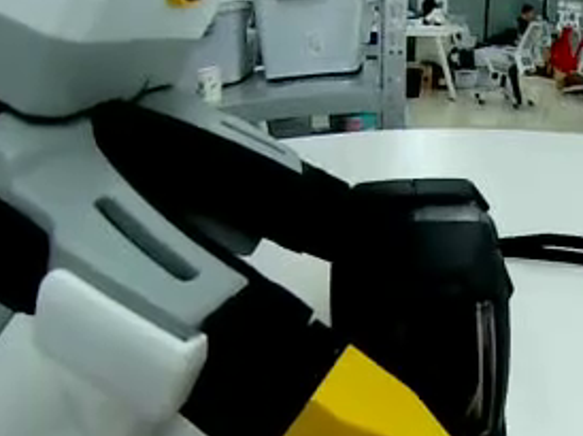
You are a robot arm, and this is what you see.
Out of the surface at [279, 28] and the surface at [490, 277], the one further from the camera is the surface at [279, 28].
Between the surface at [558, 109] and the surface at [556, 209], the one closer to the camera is the surface at [556, 209].
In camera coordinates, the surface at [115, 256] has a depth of 0.08m.
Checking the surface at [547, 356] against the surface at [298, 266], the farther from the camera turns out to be the surface at [298, 266].
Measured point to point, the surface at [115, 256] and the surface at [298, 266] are 0.19m apart.
